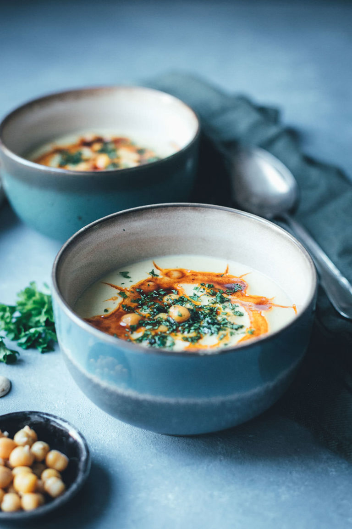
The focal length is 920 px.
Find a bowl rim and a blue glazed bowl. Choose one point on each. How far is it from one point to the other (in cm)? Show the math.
Bowl rim: pixel (167, 352), depth: about 41.9 cm
Blue glazed bowl: pixel (183, 373), depth: about 42.6 cm
Difference across the image: about 1.3 cm
Depth difference = 42.6 - 41.9 = 0.7 cm
Straight-line distance = sqrt(difference across the image^2 + depth difference^2) = sqrt(1.3^2 + 0.7^2) = 1.5 cm
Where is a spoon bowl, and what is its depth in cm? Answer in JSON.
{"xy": [264, 184], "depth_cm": 68.9}
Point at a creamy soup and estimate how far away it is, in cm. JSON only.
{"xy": [185, 303], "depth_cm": 50.1}
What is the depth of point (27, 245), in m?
0.637
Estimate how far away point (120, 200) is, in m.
0.581
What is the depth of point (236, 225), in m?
0.528
